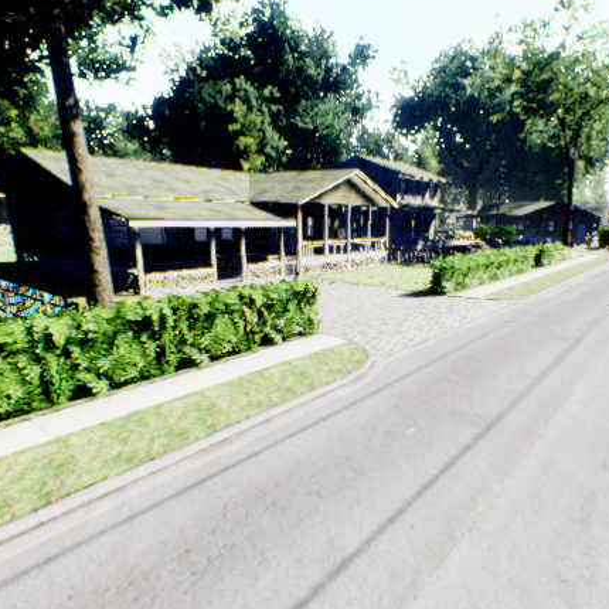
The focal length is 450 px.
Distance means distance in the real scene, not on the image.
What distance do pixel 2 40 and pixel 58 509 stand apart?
191 feet

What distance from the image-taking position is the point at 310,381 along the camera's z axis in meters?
10.5

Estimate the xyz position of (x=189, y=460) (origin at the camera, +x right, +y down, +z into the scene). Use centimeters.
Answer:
(-184, 256, 742)

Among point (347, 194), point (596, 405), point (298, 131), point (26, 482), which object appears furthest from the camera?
point (298, 131)

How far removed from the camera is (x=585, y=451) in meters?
7.22

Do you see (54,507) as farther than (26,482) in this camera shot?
No

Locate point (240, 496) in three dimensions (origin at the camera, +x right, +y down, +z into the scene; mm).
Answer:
(-896, 2743, 6393)

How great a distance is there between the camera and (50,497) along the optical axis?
6377 mm

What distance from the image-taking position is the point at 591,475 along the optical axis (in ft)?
21.3

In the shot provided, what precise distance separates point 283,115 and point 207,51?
1854cm

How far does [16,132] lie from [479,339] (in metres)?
80.0

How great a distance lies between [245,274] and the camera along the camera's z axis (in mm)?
26373

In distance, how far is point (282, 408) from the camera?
910 cm

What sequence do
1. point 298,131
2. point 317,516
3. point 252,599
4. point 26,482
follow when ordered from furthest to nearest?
1. point 298,131
2. point 26,482
3. point 317,516
4. point 252,599

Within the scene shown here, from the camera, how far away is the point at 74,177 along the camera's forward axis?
43.2ft

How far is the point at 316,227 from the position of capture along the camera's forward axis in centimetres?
3705

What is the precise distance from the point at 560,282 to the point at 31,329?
2749 centimetres

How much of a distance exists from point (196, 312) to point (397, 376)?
5233mm

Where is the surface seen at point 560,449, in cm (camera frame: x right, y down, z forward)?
(448, 254, 730)

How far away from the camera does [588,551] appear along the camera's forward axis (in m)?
4.93

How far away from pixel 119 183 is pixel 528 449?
24614mm

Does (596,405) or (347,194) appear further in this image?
(347,194)

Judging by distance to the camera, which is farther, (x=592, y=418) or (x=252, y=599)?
(x=592, y=418)
